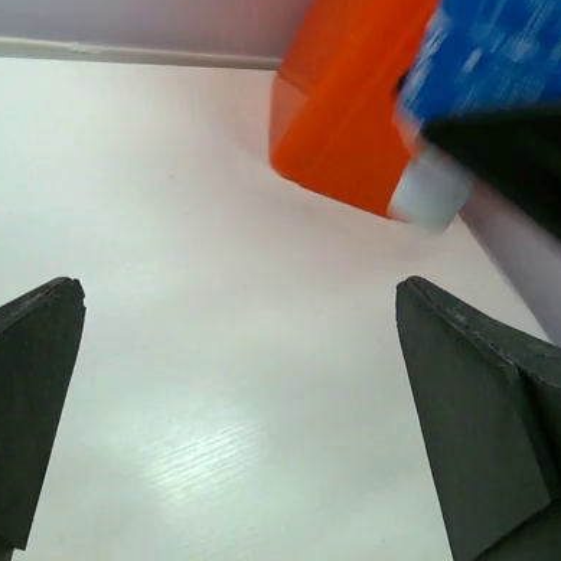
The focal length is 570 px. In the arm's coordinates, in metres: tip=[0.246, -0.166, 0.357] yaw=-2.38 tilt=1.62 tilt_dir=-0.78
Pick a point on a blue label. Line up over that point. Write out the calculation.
Blue label: at (515, 33)
Going straight down, the gripper lands at: (37, 559)
Offset right in the image ≈ 0.086 m
Offset up in the image ≈ 0.106 m
Image right, in the arm's axes = (cos(yaw), sin(yaw)) = (cos(-2.38), sin(-2.38)) = (-0.724, -0.690)
Image up, in the arm's axes = (-sin(yaw), cos(yaw)) = (0.690, -0.724)
Move = offset right · image right + offset up · image up = 0.086 · (-0.724, -0.690) + 0.106 · (0.690, -0.724) = (0.011, -0.136) m
Target = tip + move = (0.246, -0.166) + (0.011, -0.136) = (0.257, -0.302) m
Length of the move = √(0.011² + (-0.136)²) = 0.136 m
Lined up to begin with (within 0.02 m)? 0.136 ≥ 0.02, so no
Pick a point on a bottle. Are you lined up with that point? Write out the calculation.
Bottle: at (528, 9)
Going straight down, the gripper lands at: (37, 559)
Offset right in the image ≈ 0.084 m
Offset up in the image ≈ 0.107 m
Image right, in the arm's axes = (cos(yaw), sin(yaw)) = (cos(-2.38), sin(-2.38)) = (-0.724, -0.690)
Image up, in the arm's axes = (-sin(yaw), cos(yaw)) = (0.690, -0.724)
Move = offset right · image right + offset up · image up = 0.084 · (-0.724, -0.690) + 0.107 · (0.690, -0.724) = (0.013, -0.135) m
Target = tip + move = (0.246, -0.166) + (0.013, -0.135) = (0.259, -0.301) m
Length of the move = √(0.013² + (-0.135)²) = 0.136 m
Lined up (within 0.02 m)? 0.136 ≥ 0.02, so no
